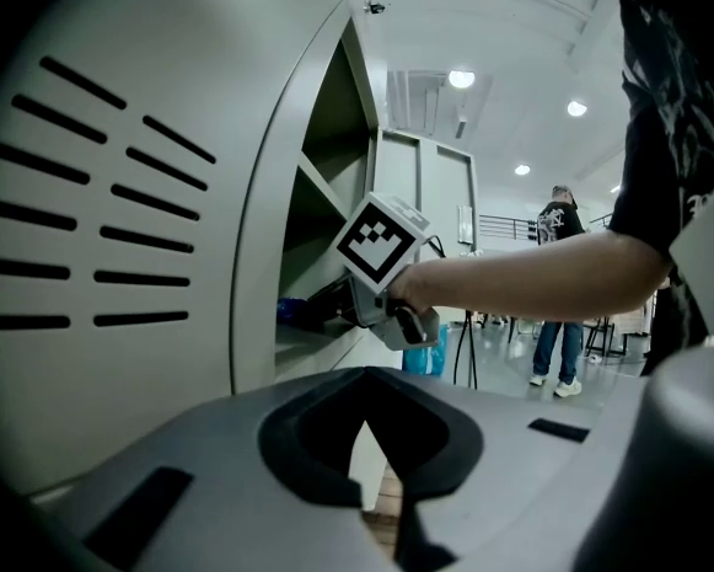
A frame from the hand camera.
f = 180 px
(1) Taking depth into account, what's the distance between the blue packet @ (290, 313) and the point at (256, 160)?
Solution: 199 millimetres
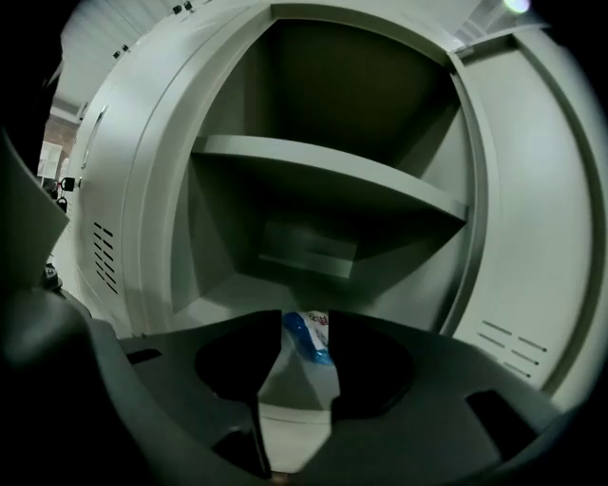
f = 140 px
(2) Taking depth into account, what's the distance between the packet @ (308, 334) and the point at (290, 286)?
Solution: 192 millimetres
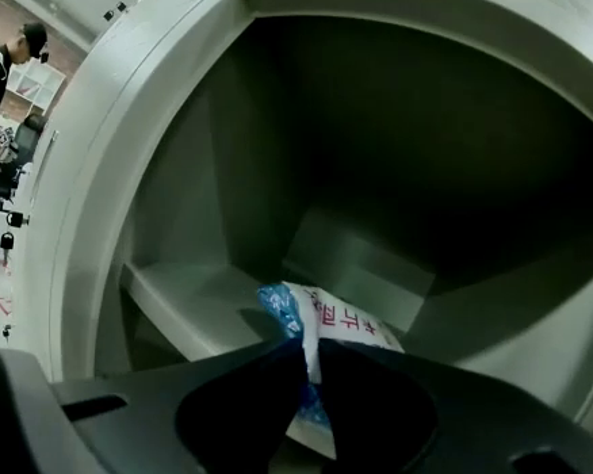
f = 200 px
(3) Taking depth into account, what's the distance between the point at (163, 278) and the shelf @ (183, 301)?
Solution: 34 millimetres
